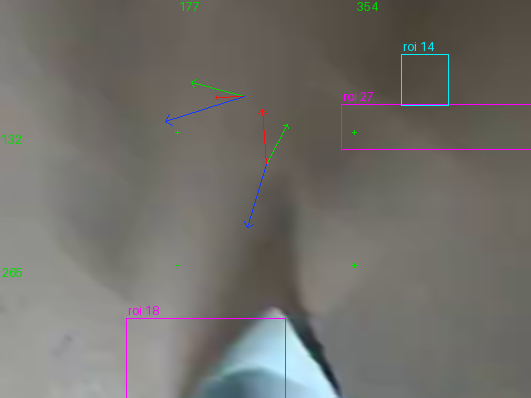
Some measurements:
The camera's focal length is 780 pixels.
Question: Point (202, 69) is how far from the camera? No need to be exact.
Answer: It's about 160 millimeters away.

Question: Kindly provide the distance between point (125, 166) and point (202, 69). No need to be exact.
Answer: Somewhere around 27 millimeters.

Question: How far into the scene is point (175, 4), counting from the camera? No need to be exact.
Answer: Approximately 156 millimeters.

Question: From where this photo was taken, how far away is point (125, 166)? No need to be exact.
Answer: Roughly 168 millimeters from the viewpoint.

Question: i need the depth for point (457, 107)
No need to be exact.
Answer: Its depth is about 162 millimeters.

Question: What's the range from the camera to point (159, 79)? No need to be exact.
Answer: I'd estimate 161 millimeters.

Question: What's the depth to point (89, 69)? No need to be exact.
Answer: Point (89, 69) sits about 161 millimeters away.

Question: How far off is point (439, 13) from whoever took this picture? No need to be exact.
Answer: Approximately 156 millimeters.

